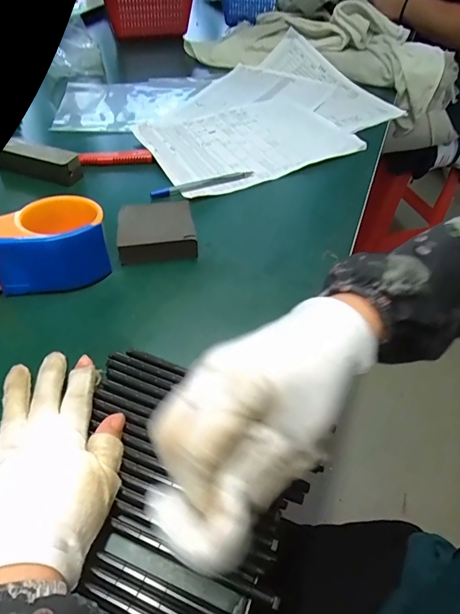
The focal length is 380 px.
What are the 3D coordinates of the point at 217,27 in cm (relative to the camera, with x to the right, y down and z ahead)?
(-4.4, -92.2, 128.0)

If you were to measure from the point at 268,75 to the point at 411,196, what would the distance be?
1132 millimetres

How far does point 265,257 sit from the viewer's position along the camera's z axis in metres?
0.408

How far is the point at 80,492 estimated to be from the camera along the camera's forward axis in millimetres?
209

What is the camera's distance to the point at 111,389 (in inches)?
11.47

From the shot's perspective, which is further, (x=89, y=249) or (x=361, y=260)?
(x=89, y=249)

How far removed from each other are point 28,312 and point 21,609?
25.7cm

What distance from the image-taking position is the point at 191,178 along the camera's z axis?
51.3 cm

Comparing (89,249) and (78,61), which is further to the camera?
(78,61)

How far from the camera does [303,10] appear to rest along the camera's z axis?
81.2cm

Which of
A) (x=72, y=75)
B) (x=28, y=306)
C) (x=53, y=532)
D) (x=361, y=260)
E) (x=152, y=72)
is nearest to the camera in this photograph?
(x=53, y=532)

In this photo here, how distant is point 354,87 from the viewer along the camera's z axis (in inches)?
28.94

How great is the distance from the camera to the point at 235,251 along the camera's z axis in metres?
0.416

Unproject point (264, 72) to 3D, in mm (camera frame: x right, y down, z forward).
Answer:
(68, -475, 790)

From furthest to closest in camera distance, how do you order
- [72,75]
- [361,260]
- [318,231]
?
[72,75]
[318,231]
[361,260]

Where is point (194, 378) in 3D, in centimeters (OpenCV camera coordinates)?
(-1.8, 3.6, 18.6)

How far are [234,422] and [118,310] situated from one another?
0.742ft

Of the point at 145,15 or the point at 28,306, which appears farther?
the point at 145,15

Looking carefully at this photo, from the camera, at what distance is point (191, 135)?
591 mm

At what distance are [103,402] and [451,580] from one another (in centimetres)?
26.4

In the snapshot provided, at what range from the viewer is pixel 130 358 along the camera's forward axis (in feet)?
1.011

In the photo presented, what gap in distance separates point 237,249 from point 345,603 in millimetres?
387

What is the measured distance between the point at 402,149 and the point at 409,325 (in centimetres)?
120.3
